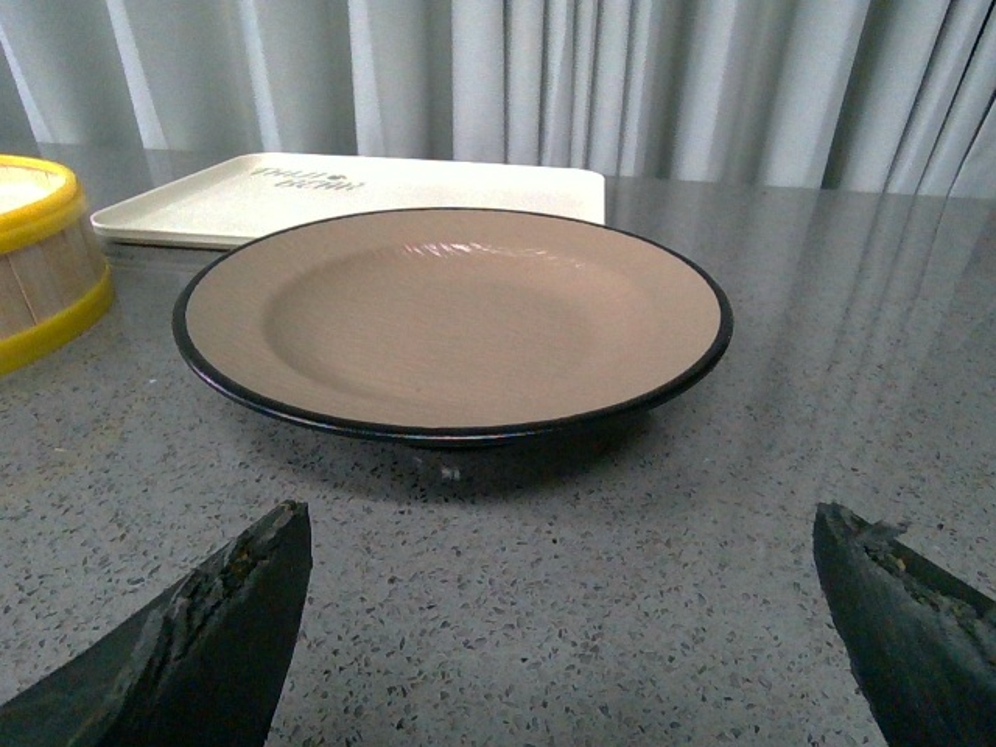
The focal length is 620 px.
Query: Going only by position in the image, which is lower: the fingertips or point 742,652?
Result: Point 742,652.
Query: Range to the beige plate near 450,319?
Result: Approx. 11.8 inches.
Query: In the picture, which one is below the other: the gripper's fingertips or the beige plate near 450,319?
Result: The gripper's fingertips.
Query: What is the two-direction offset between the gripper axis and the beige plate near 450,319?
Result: Left by 1.3 inches; down by 2.1 inches.
